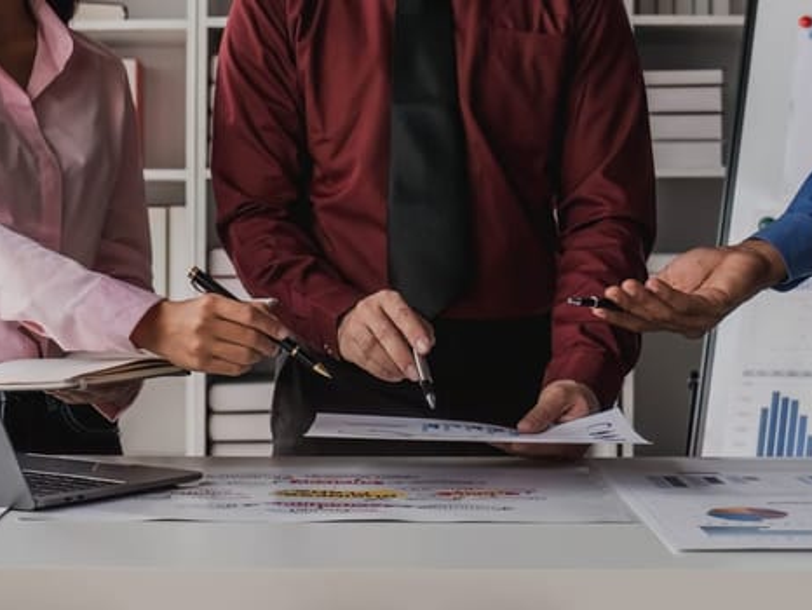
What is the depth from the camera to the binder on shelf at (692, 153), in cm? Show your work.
Edges: (653, 155), (722, 155)
Physical size parallel to the image plane ≈ 15.9 cm
Size in pixels = 722 - 653 = 69 px
Focal length ≈ 1320 px
Depth = focal length * physical size / size in pixels = 1320 * 15.9 / 69 = 304.2 cm
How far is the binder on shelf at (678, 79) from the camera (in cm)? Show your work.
Edges: (643, 78), (724, 78)
Physical size parallel to the image plane ≈ 18.5 cm
Size in pixels = 724 - 643 = 81 px
Depth = focal length * physical size / size in pixels = 1320 * 18.5 / 81 = 301.5 cm
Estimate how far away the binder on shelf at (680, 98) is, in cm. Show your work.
Edges: (647, 99), (722, 99)
Physical size parallel to the image plane ≈ 17.3 cm
Size in pixels = 722 - 647 = 75 px
Depth = focal length * physical size / size in pixels = 1320 * 17.3 / 75 = 304.5 cm
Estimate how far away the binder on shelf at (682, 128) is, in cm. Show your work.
Edges: (650, 128), (722, 126)
Physical size parallel to the image plane ≈ 16.7 cm
Size in pixels = sqrt((722 - 650)^2 + (128 - 126)^2) = 72 px
Depth = focal length * physical size / size in pixels = 1320 * 16.7 / 72 = 306.2 cm
